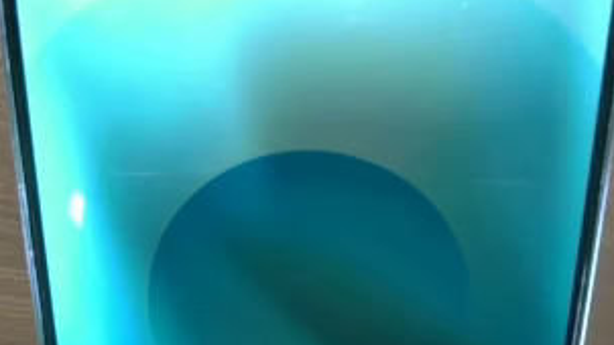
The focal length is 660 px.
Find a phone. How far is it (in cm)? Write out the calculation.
Pixel: (314, 80)
Edges: (27, 242), (596, 242)
Apparent size = 596 - 27 = 569 px
True size ≈ 7.1 cm
Distance = focal length × true size / apparent size = 660 × 7.1 / 569 = 8.2 cm
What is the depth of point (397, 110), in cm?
7.7
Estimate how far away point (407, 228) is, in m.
0.081
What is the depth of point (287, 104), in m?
0.077
